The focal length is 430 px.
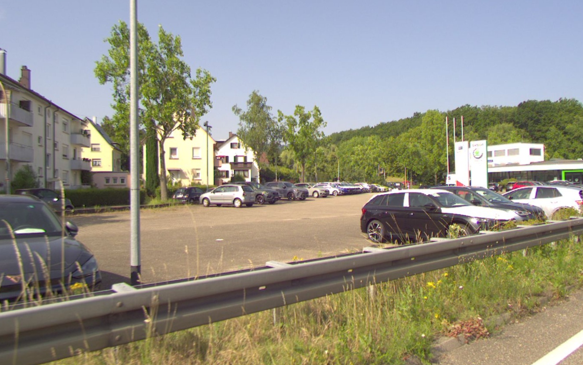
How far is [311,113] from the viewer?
186 ft

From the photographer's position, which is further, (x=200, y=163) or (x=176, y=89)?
(x=200, y=163)

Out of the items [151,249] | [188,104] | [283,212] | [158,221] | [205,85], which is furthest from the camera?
[188,104]

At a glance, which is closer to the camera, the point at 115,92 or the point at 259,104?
the point at 115,92

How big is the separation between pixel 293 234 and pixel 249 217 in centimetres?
692

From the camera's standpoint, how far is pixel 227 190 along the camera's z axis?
27925 mm

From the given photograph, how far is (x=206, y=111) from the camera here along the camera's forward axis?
92.9ft

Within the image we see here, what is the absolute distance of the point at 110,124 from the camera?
89.2 feet

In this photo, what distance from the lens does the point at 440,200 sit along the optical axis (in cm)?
1102

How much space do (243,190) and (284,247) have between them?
16615 millimetres

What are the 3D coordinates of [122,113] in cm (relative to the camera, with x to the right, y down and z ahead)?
(-1078, -423, 2733)

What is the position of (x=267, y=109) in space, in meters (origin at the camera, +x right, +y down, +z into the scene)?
(-2.49, -7.18, 44.31)

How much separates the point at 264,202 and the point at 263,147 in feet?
49.1

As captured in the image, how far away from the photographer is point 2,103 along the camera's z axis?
2997 centimetres

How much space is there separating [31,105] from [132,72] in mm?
36775

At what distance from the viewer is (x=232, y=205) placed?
28808 millimetres

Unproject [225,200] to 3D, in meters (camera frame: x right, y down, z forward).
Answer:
(-4.31, 1.09, 27.97)

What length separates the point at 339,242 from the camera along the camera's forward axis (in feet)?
39.8

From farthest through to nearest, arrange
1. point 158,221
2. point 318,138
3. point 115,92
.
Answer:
point 318,138 > point 115,92 > point 158,221

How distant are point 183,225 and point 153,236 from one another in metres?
3.41

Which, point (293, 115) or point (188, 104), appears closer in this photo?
point (188, 104)

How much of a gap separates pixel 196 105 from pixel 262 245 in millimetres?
18273

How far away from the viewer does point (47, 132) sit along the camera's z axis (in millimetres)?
40860
